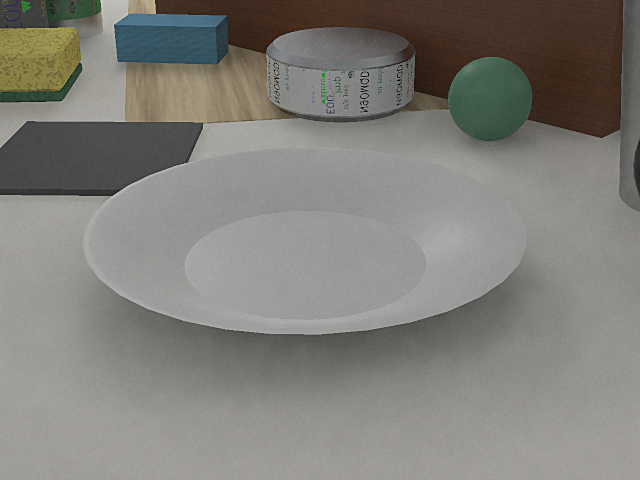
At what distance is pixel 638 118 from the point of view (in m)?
0.395

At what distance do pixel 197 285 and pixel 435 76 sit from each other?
0.269 metres

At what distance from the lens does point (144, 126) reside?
51.0cm

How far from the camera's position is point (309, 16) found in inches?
24.31

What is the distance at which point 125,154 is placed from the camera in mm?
471

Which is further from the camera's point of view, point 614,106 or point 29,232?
point 614,106

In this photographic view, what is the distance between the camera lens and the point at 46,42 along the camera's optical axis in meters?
0.574

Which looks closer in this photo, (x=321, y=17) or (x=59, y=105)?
(x=59, y=105)

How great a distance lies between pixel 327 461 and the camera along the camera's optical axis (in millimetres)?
260

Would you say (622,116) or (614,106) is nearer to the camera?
(622,116)

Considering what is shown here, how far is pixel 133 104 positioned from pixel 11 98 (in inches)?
2.88

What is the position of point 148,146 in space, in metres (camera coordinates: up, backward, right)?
(0.047, -0.481, -0.087)

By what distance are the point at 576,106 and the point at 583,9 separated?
51 millimetres

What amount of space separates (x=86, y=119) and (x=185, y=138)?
0.243ft

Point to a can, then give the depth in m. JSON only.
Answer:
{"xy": [340, 74], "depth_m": 0.506}

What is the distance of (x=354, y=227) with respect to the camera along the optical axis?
389mm

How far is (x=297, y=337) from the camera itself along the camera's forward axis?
319 mm

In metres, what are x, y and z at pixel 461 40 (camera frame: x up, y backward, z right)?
(0.113, -0.540, 0.080)

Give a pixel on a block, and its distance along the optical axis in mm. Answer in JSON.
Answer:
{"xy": [171, 38], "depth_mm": 629}
